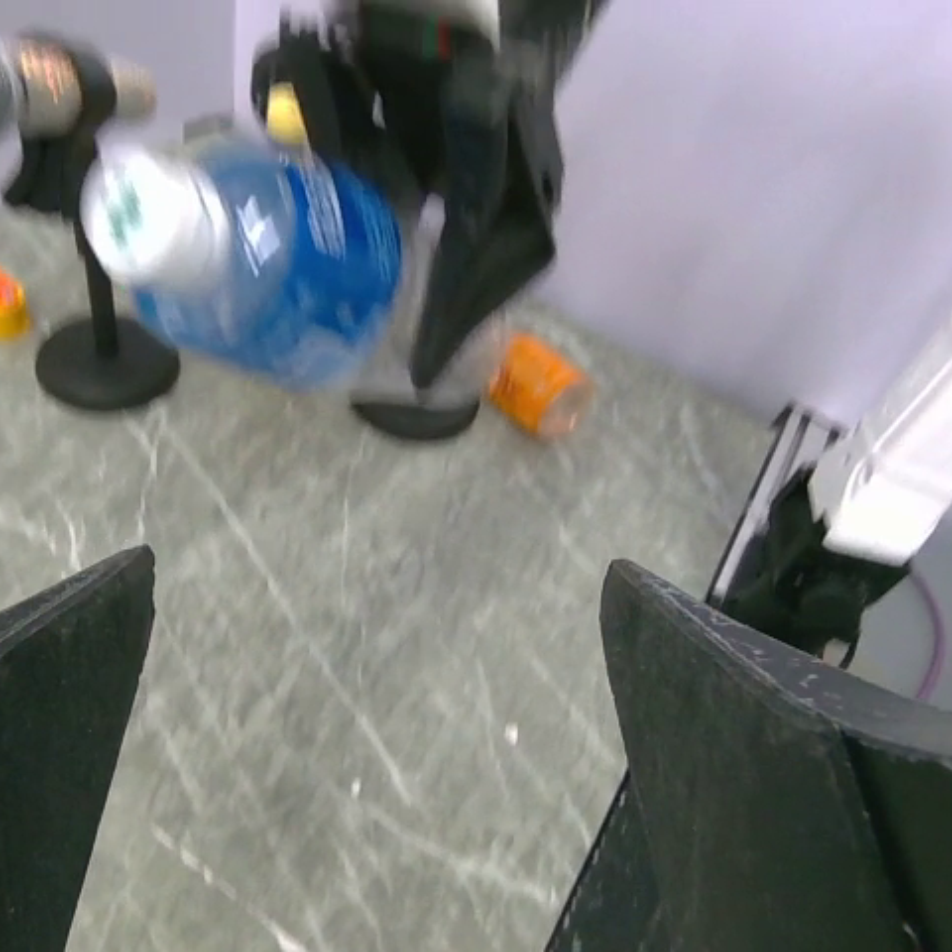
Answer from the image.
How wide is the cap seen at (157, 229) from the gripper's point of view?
Best guess: 37mm.

